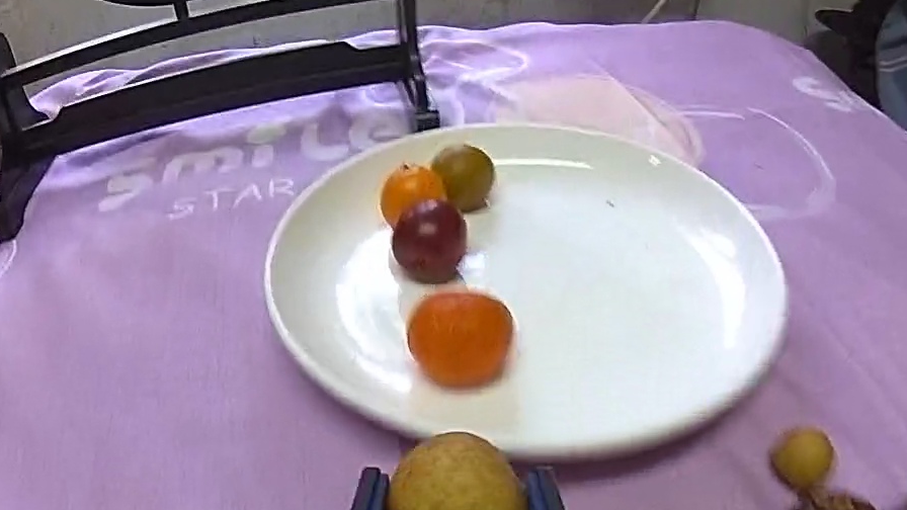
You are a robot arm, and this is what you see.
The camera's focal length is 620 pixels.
Which is longer in reality, the orange tomato @ (461,333) or the yellow fruit @ (455,502)?
1. the yellow fruit 2. the orange tomato
2
To end up at the orange tomato @ (461,333), should the white oval plate @ (641,283) be nudged left or right?
1. right 2. left
2
The orange tomato @ (461,333) stays put; to reach it, must the yellow fruit @ (455,502) move farther from the camera or closer to it?
1. farther 2. closer
1
to bring the yellow fruit @ (455,502) to the white oval plate @ (641,283), closer to camera or farther from camera?
1. farther 2. closer
1
To reach the white oval plate @ (641,283), does the yellow fruit @ (455,502) need to go left or right, judging by the image?
1. right 2. left
1
